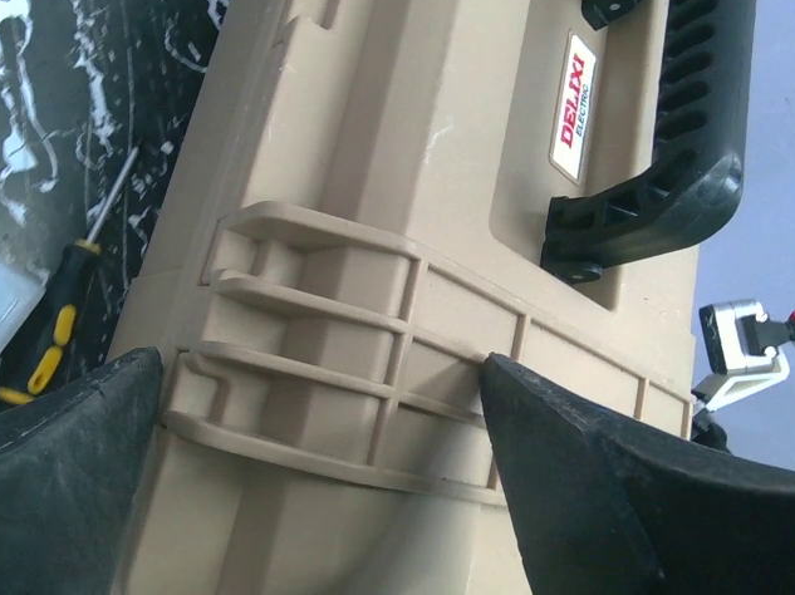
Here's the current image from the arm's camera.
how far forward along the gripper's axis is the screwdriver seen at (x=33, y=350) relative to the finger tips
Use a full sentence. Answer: Measured along the approach axis, the fingertips are short of the screwdriver seen at (x=33, y=350) by 6.2 cm.
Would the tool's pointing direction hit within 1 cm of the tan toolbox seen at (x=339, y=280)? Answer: no
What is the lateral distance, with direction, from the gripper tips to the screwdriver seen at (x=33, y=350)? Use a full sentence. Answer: Measured sideways from the fingers, the position of the screwdriver seen at (x=33, y=350) is 13.7 cm left.
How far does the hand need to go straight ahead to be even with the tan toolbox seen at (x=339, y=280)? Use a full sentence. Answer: The approach depth from the fingertips to the tan toolbox seen at (x=339, y=280) is about 1.2 cm.
